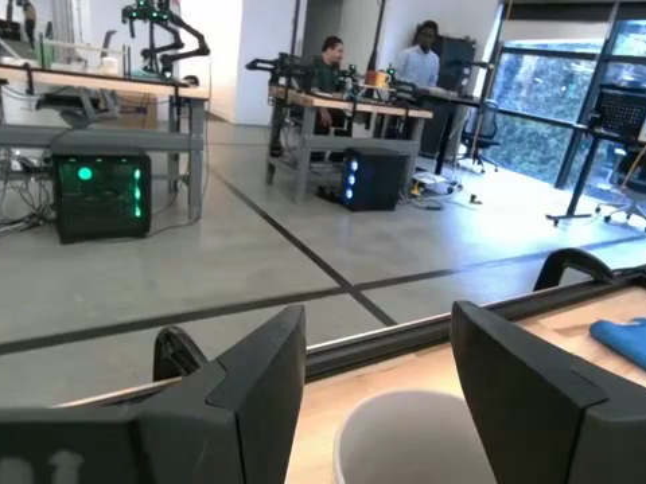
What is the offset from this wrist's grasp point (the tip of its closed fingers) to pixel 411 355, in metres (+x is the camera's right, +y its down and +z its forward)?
(0.072, 0.090, 0.311)

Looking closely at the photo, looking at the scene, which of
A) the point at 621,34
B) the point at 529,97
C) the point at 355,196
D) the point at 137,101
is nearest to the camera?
the point at 137,101

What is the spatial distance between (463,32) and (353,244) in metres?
3.193

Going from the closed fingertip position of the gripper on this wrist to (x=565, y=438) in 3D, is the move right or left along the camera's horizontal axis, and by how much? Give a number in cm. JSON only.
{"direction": "right", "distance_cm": 2.1}

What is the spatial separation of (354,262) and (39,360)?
1.604 m

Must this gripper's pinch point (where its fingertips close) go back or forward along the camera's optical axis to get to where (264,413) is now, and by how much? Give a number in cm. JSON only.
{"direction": "back", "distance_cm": 4.0}

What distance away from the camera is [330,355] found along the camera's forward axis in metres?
0.383

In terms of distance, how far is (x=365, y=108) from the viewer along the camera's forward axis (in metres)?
3.146

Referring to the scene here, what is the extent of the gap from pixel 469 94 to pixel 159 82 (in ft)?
10.297

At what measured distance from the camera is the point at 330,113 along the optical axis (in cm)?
330.2

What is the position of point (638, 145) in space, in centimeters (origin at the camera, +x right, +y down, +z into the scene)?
(259.9, -79.2, 348.4)

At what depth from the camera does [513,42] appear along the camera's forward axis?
4.973 metres

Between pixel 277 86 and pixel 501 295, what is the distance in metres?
2.117

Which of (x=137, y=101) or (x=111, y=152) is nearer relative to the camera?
(x=111, y=152)

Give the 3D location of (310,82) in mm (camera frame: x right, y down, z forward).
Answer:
(-88, -1133, 3114)

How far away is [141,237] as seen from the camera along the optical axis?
2.486 metres

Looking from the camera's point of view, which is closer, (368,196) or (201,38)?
(201,38)

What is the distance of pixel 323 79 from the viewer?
3.159 meters

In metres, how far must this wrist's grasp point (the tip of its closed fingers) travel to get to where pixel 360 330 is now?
1.848

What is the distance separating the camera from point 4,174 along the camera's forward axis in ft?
8.028

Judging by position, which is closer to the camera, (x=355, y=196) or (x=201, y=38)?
(x=201, y=38)

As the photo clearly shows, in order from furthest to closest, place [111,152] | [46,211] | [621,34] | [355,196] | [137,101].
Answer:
[621,34] → [355,196] → [137,101] → [46,211] → [111,152]

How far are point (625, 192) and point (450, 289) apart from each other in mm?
2618

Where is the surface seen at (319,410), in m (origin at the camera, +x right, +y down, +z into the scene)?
(-0.002, 0.130, 0.335)

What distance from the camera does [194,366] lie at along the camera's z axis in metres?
0.322

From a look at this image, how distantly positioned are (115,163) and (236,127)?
317.7cm

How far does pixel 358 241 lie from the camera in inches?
114.70
